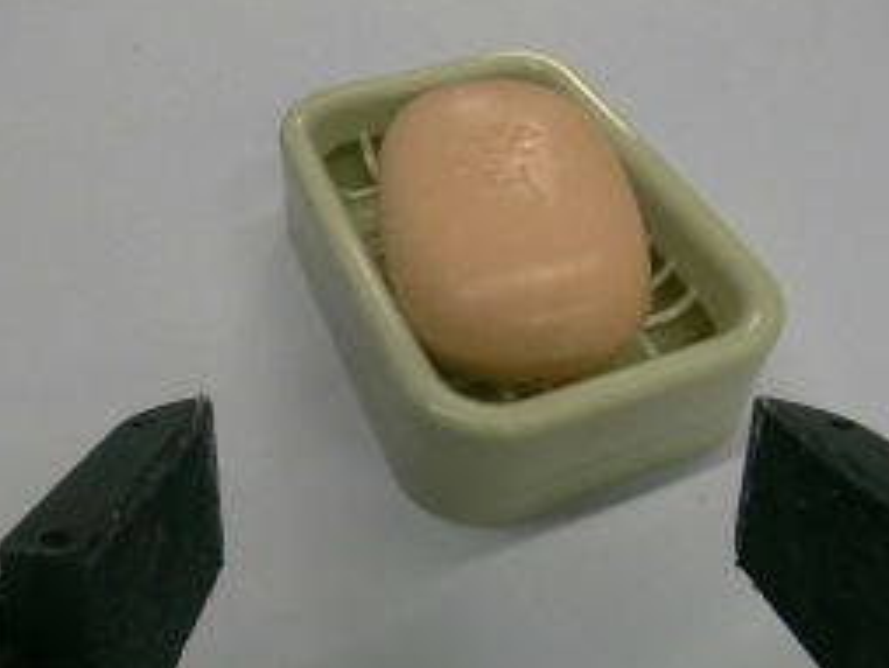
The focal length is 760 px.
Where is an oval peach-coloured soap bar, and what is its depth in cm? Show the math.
Position in the image: (509, 218)
Edges: (388, 250), (637, 214)
Size in the image = sqrt((637 - 388)^2 + (250 - 214)^2) = 252 px
Actual size ≈ 5.3 cm
Depth = focal length * actual size / size in the image = 760 * 5.3 / 252 = 16.0 cm
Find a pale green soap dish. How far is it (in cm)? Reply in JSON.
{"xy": [498, 452], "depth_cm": 14.2}
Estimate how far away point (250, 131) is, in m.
0.247
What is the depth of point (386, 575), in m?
0.154
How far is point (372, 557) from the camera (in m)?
0.156
